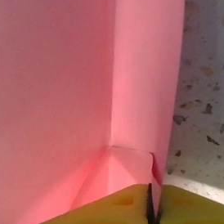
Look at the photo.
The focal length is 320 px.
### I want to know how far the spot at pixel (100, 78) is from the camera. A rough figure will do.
4in

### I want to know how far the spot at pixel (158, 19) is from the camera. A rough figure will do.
4in

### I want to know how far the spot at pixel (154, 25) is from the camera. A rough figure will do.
4in

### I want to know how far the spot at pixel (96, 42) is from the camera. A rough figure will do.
4in

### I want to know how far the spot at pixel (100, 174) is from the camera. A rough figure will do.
5in

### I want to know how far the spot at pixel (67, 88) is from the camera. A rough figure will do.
4in

